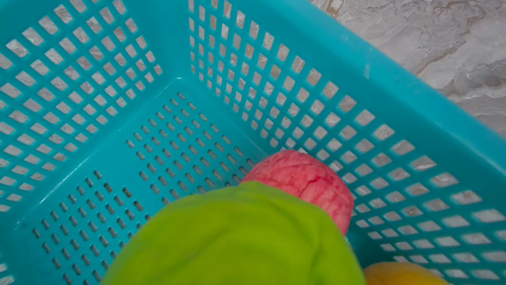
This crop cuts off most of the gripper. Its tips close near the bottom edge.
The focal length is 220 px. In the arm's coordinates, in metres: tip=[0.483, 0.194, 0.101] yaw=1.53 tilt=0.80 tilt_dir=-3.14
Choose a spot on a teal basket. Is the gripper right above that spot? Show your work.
Teal basket: pixel (52, 64)
Spot straight below the gripper: (231, 257)
Error right in the image ≈ -0.114 m
Error up in the image ≈ 0.113 m
Image right, in the arm's axes = (cos(yaw), sin(yaw)) = (cos(1.53), sin(1.53)) = (0.041, 0.999)
Image up, in the arm's axes = (-sin(yaw), cos(yaw)) = (-0.999, 0.041)
Move = error right * image right + error up * image up = -0.114 * (0.041, 0.999) + 0.113 * (-0.999, 0.041) = (-0.118, -0.109) m
Goal = tip + move = (0.483, 0.194) + (-0.118, -0.109) = (0.365, 0.085) m
Length of the move = sqrt((-0.118)^2 + (-0.109)^2) = 0.161 m
Lined up (within 0.02 m)? 0.161 >= 0.02, so no
